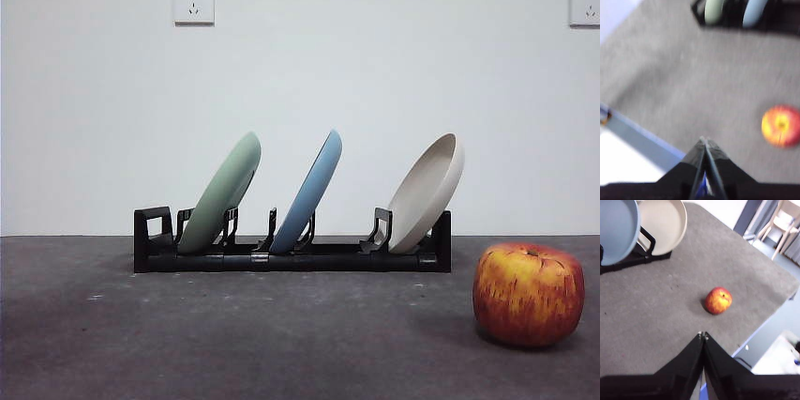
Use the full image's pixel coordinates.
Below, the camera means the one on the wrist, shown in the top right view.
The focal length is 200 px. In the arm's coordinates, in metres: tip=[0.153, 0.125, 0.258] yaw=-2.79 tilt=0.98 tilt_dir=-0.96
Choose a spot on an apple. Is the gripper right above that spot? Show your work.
Apple: pixel (782, 125)
Spot straight below the gripper: (756, 197)
Gap right in the picture: about 0.062 m
Gap up in the picture: about 0.096 m
Picture right, in the arm's axes = (cos(yaw), sin(yaw)) = (cos(-2.79), sin(-2.79)) = (-0.939, -0.344)
Picture up, in the arm's axes = (-sin(yaw), cos(yaw)) = (0.344, -0.939)
Move = gap right * picture right + gap up * picture up = 0.062 * (-0.939, -0.344) + 0.096 * (0.344, -0.939) = (-0.025, -0.111) m
Goal = tip + move = (0.153, 0.125) + (-0.025, -0.111) = (0.128, 0.014) m
Length of the move = sqrt((-0.025)^2 + (-0.111)^2) = 0.114 m
Lined up (within 0.02 m)? 0.114 >= 0.02, so no
